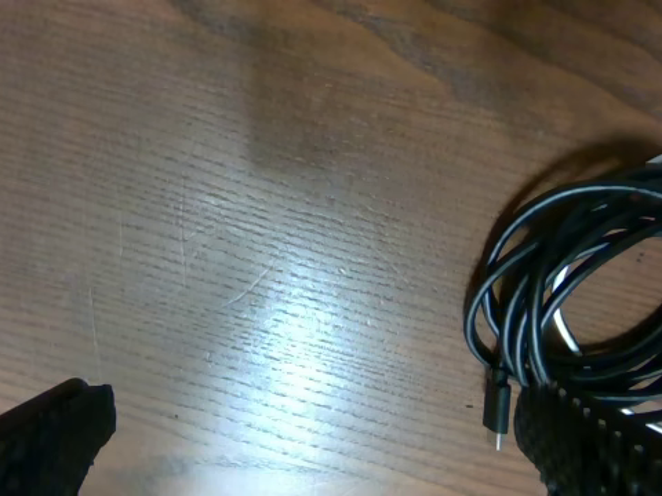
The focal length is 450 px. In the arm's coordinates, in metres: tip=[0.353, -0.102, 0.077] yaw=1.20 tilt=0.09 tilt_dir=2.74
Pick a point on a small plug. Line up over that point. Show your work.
Small plug: pixel (497, 404)
Going straight down, the gripper lands at: (315, 256)
Gap right in the image ≈ 0.078 m
Gap up in the image ≈ -0.064 m
Image right, in the arm's axes = (cos(yaw), sin(yaw)) = (cos(1.20), sin(1.20)) = (0.362, 0.932)
Image up, in the arm's axes = (-sin(yaw), cos(yaw)) = (-0.932, 0.362)
Move = gap right × image right + gap up × image up = 0.078 × (0.362, 0.932) + (-0.064) × (-0.932, 0.362) = (0.088, 0.050) m
Goal = tip + move = (0.353, -0.102) + (0.088, 0.050) = (0.441, -0.052) m
Distance to move = √(0.088² + 0.050²) = 0.101 m
Lined up to begin with (within 0.02 m)? 0.101 ≥ 0.02, so no
